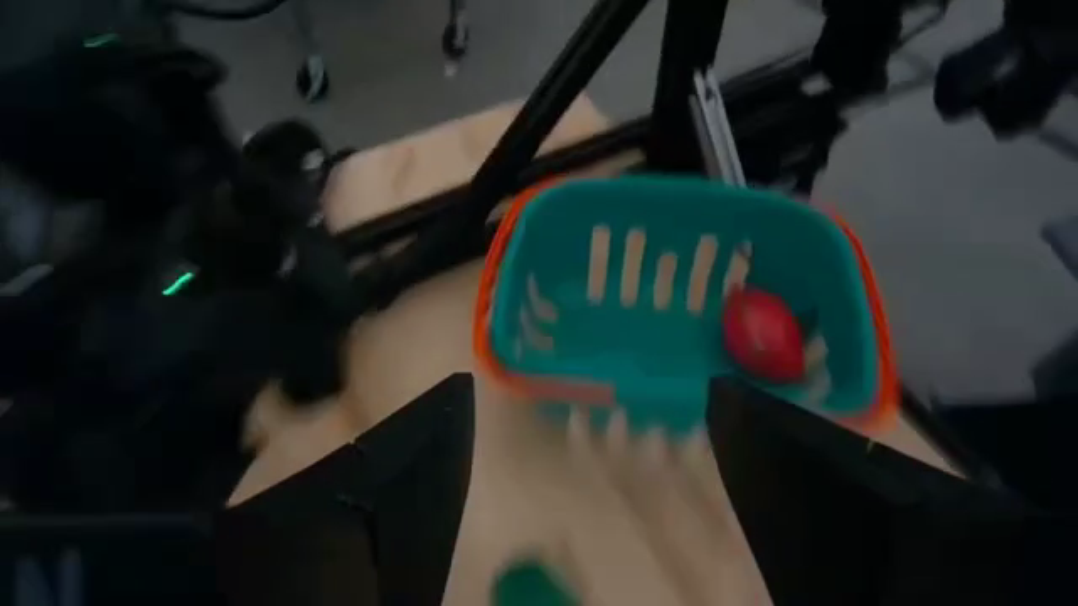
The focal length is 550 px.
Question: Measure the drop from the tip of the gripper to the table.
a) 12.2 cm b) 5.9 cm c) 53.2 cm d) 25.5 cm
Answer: d

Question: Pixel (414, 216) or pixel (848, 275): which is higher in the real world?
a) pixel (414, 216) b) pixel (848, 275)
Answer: b

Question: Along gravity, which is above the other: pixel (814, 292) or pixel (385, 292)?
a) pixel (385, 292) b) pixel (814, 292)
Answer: b

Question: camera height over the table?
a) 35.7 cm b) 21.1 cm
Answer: a

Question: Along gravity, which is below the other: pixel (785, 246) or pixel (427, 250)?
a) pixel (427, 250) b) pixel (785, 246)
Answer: a

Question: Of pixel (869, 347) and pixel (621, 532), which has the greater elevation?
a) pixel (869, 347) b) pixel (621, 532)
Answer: a

